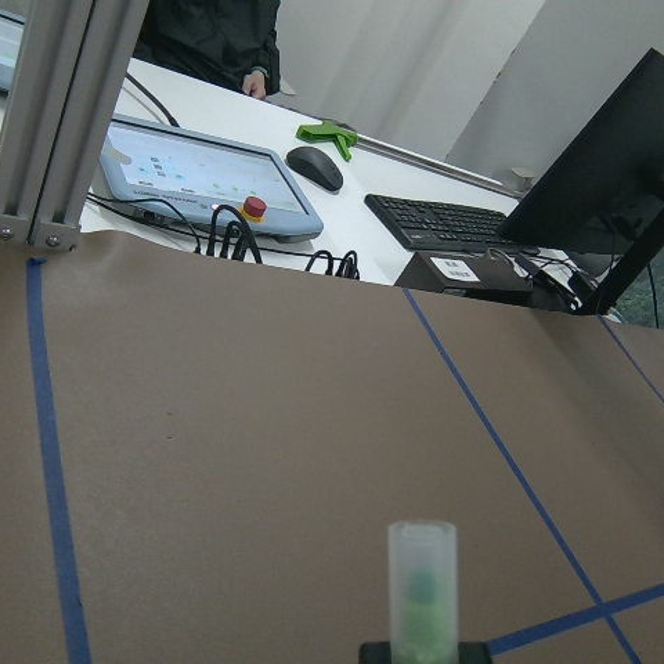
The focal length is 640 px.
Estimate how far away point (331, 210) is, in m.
1.07
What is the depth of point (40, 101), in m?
0.42
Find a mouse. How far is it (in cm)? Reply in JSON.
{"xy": [306, 159], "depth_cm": 110.9}
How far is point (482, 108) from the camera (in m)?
2.27
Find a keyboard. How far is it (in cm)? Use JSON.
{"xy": [421, 224], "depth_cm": 117.4}
